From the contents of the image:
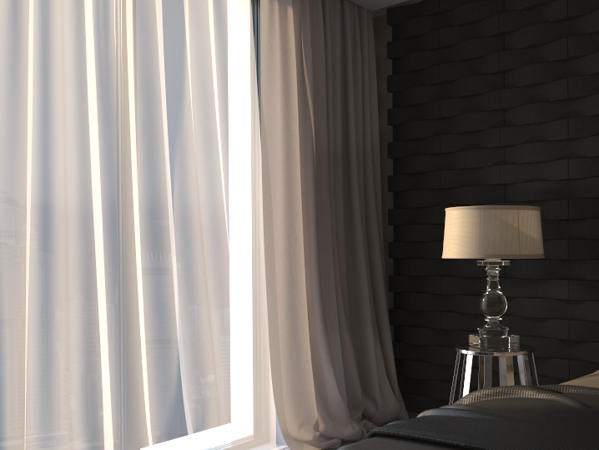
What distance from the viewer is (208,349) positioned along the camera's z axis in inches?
135

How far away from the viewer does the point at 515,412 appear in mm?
1849

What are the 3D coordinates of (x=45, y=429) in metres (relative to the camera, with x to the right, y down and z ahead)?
(-0.93, 0.76, 2.85)

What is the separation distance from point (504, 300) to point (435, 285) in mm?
907

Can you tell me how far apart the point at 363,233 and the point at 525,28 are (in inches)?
56.9

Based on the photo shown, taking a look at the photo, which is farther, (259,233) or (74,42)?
(259,233)

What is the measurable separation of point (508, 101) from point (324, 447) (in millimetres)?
2052

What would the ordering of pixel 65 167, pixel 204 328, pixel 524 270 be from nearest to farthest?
pixel 65 167 → pixel 204 328 → pixel 524 270

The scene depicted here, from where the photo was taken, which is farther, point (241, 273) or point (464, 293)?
point (464, 293)

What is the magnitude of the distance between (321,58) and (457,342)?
5.69ft

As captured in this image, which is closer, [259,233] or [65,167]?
[65,167]

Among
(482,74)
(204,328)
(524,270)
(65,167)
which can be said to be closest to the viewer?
(65,167)

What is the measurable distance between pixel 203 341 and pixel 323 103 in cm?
146

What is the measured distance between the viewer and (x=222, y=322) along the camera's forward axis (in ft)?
11.6

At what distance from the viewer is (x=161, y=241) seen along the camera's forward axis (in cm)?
323

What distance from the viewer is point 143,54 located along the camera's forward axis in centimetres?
324

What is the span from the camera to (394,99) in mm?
4412

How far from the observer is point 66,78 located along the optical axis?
2942 millimetres

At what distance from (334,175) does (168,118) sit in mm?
1125

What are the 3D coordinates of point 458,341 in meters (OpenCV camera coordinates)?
(0.88, 0.65, 3.98)

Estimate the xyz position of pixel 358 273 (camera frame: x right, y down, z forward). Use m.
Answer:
(0.33, 0.27, 4.16)

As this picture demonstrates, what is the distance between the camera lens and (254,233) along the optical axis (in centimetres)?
369

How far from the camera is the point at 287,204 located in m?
3.85
